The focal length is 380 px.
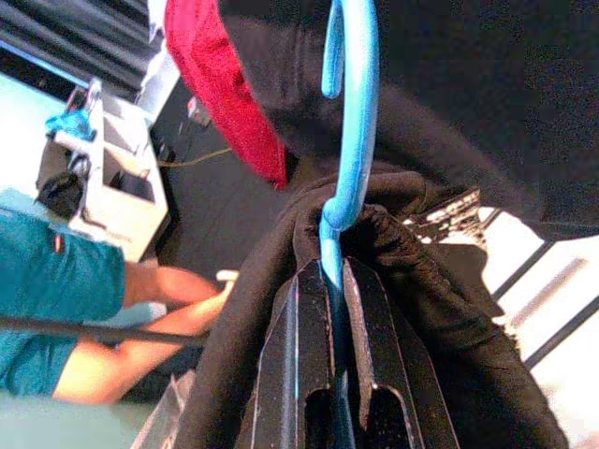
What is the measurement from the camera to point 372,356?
67 mm

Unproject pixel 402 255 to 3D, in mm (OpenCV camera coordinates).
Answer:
(29, 10, 105)

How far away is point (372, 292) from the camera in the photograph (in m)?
0.083

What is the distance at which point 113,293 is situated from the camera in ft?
2.975

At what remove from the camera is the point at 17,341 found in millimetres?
796

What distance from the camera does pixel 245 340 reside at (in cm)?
11.6

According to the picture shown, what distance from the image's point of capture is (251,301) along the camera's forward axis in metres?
0.119

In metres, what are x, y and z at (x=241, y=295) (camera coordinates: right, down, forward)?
(-0.019, 0.025, 0.123)

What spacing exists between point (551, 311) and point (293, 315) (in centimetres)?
75.7

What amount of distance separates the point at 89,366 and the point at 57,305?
6.40 inches

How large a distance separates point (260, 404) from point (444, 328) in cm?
5.8

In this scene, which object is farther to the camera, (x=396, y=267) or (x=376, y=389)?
(x=396, y=267)

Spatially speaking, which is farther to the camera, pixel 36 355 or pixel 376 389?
pixel 36 355

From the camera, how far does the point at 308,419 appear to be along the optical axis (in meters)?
0.061

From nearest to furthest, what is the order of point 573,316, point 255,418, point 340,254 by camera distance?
point 255,418 → point 340,254 → point 573,316

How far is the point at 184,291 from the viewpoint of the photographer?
1098mm

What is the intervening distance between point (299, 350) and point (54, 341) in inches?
39.22

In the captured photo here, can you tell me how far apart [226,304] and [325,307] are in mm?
57

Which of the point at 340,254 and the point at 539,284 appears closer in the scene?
the point at 340,254

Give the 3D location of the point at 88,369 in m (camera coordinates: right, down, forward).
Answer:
(-0.487, 0.350, 0.866)

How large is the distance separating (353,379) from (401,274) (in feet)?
0.123

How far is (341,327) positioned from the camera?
85mm

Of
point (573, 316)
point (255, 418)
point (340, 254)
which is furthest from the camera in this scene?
point (573, 316)
